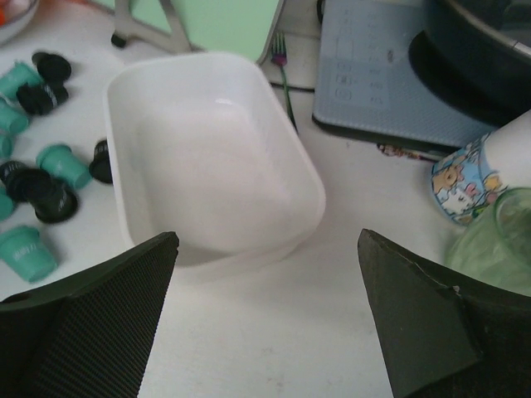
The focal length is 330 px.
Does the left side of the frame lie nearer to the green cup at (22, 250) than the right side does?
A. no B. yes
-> B. yes
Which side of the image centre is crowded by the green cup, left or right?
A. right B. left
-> B. left
